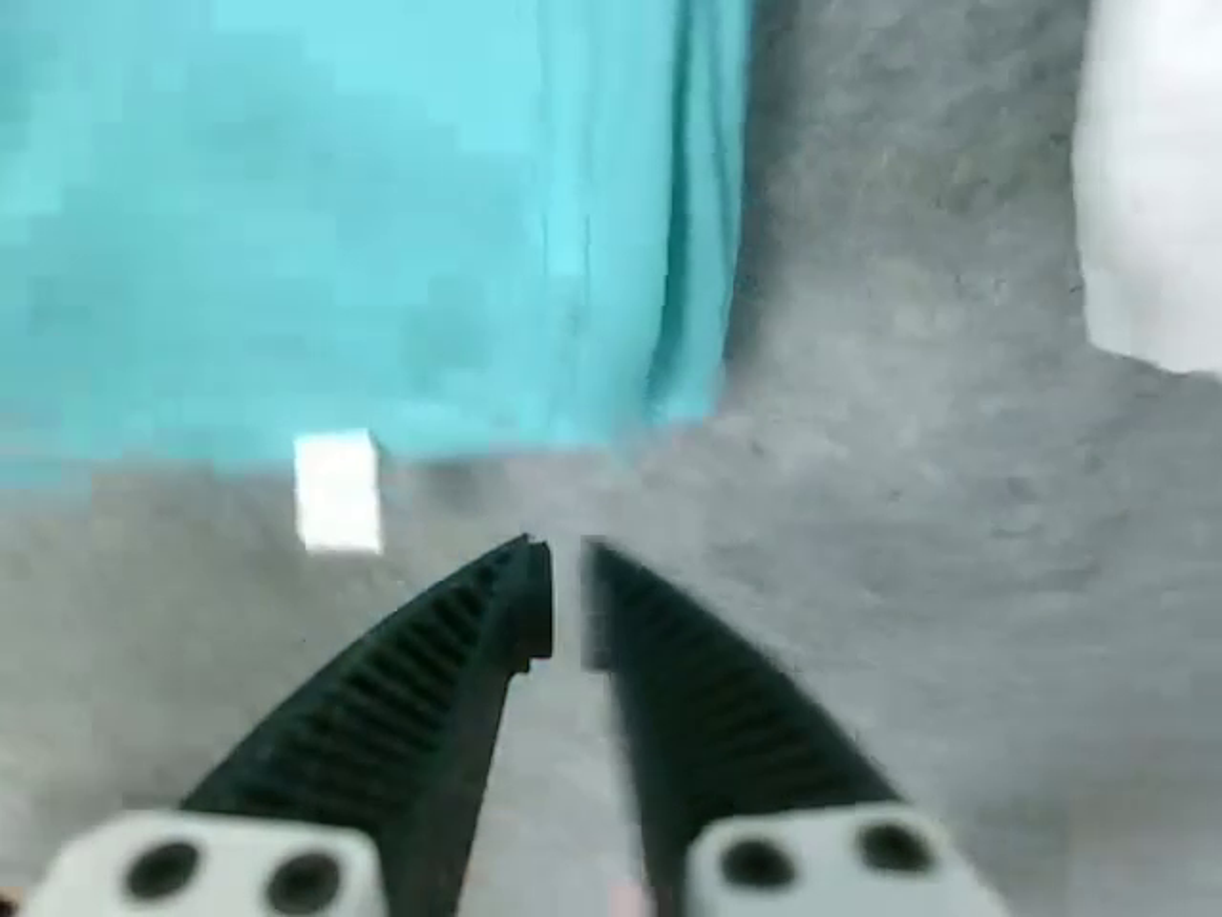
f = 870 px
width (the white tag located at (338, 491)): 18 mm
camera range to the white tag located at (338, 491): 183 mm
